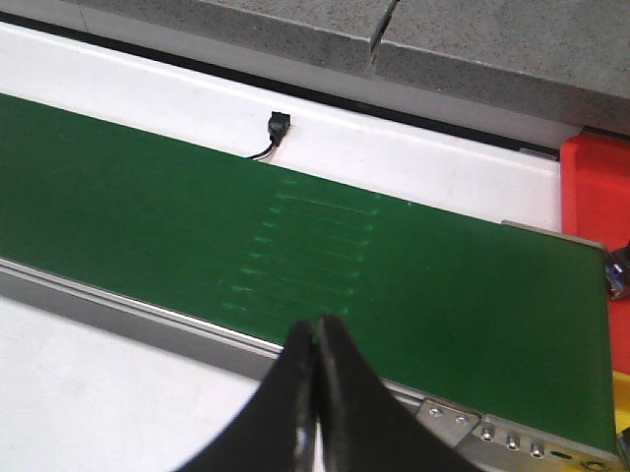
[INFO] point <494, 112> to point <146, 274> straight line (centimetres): 38
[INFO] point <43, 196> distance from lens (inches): 15
